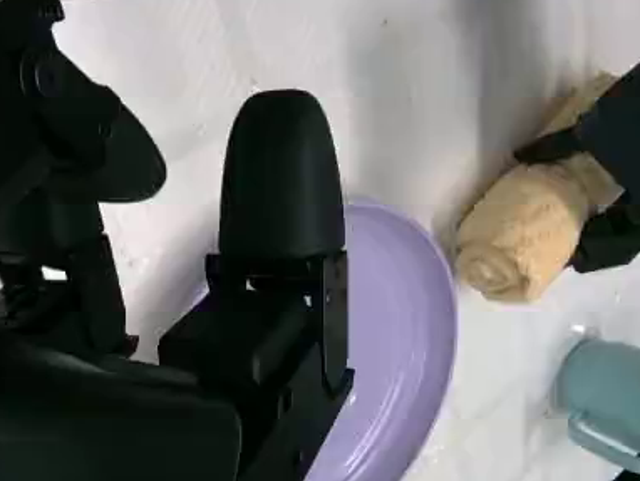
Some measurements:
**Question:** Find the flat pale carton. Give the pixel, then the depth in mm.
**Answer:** not found

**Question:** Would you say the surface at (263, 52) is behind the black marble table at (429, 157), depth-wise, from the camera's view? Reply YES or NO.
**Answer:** not visible

